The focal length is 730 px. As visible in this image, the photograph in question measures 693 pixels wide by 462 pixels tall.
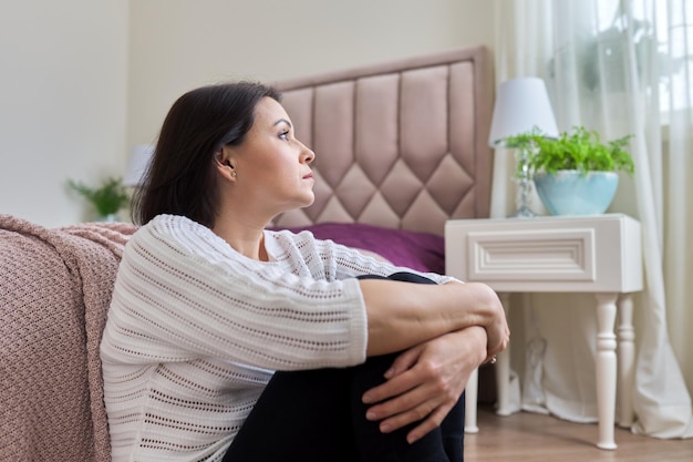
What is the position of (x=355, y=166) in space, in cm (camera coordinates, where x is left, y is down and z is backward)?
(-4, -26, -299)

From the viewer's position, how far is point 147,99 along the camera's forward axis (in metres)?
3.89

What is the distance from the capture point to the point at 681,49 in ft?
7.59

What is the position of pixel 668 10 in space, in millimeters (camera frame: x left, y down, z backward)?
(-1031, -706, -2330)

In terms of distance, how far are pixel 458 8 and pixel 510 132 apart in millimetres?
803

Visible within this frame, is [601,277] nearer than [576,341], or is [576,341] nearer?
[601,277]

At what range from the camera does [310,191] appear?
3.91ft

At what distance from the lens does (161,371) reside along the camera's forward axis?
960 millimetres

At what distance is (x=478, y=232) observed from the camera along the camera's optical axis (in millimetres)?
2219

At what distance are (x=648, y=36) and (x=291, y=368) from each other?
2.01 meters

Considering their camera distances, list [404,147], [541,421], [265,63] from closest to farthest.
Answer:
[541,421] < [404,147] < [265,63]

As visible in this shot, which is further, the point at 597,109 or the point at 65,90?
the point at 65,90

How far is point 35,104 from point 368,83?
159 cm

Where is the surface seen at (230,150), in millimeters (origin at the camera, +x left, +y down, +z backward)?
(183, -128, -1152)

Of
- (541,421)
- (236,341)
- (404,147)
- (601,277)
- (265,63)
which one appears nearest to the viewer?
(236,341)

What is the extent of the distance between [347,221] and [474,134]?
623mm

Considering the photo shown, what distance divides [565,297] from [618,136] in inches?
23.0

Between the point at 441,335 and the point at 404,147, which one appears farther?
the point at 404,147

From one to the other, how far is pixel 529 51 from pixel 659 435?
1.38m

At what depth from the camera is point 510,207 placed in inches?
106

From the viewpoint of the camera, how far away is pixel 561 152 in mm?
2254

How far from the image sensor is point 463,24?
294cm

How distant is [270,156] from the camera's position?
1.16 metres
